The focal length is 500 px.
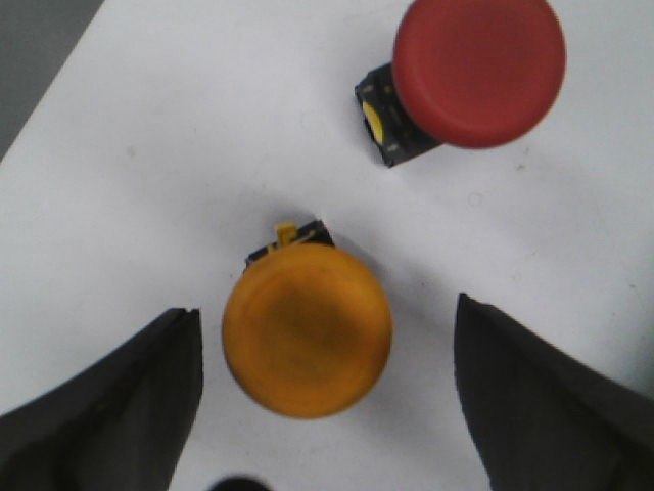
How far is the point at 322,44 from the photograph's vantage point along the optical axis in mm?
185

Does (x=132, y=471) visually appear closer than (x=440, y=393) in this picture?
Yes

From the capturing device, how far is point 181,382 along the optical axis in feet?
0.34

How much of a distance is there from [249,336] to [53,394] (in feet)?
0.14

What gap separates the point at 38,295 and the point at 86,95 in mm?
73

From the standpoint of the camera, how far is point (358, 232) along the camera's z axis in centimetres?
18.8

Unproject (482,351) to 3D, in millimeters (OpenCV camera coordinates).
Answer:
(34, 28, 110)

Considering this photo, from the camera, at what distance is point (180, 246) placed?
0.603ft

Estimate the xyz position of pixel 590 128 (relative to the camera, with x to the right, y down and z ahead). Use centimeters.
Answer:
(9.9, -3.6, 19.1)

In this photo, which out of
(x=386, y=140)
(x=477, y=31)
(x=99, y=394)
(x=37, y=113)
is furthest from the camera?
(x=37, y=113)

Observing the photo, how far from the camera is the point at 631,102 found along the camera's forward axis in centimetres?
19.2

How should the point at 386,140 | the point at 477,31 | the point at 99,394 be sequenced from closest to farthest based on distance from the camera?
the point at 99,394, the point at 477,31, the point at 386,140

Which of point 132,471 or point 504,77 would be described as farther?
point 504,77

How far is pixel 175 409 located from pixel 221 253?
0.09 metres

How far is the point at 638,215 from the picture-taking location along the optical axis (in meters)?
0.19

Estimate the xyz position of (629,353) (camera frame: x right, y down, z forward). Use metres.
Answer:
(0.116, 0.050, 0.195)

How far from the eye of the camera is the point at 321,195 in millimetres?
186

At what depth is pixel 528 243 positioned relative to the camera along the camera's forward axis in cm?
19.1

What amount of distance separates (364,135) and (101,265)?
107mm

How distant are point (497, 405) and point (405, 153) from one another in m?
0.08

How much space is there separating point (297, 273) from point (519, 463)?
56 millimetres

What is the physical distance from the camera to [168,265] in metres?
0.18
